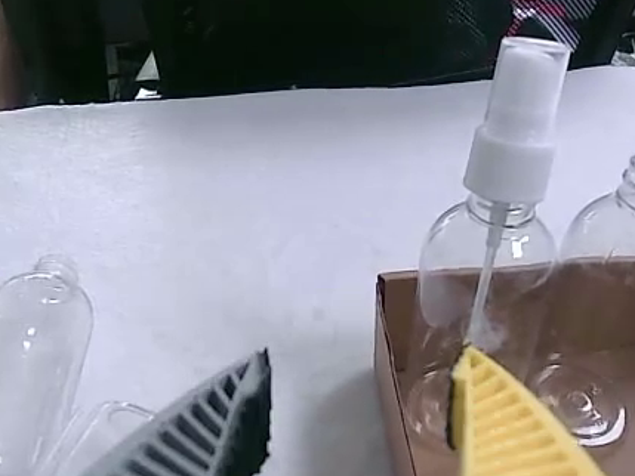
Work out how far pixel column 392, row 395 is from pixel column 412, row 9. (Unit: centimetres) Looks like 43.5 cm.
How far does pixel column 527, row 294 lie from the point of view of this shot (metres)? That's 0.210 m.
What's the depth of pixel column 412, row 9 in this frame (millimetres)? Around 578 mm.
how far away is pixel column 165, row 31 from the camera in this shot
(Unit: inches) Its depth is about 23.9 in.
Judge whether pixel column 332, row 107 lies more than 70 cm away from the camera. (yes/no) no
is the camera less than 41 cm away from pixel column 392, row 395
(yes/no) yes
